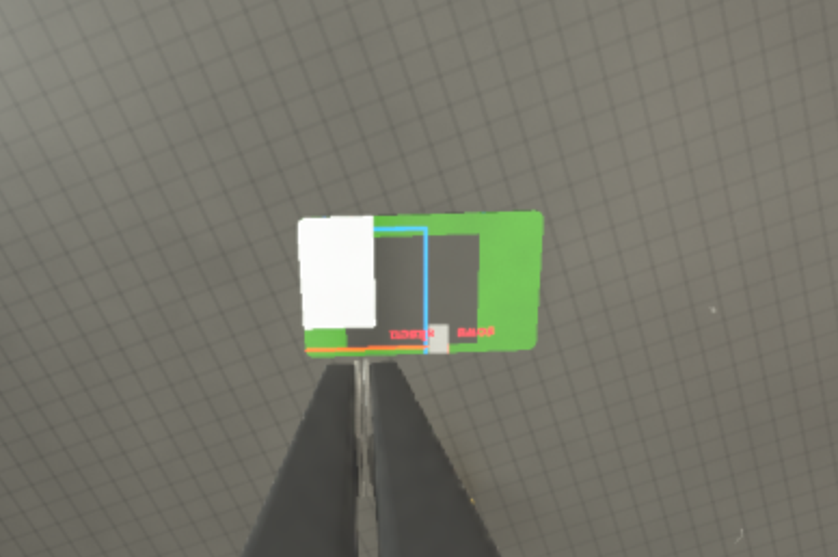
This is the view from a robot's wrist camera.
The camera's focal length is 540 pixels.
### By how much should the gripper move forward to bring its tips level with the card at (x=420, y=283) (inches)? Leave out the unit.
2.5

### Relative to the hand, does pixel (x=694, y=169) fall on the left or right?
right

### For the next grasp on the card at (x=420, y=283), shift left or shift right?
right

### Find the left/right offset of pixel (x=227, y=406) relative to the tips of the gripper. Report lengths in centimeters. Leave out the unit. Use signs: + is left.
+5.1

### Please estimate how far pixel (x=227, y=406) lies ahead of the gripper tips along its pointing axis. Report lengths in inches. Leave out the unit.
2.7

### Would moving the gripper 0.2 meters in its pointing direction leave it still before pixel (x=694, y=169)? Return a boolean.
false

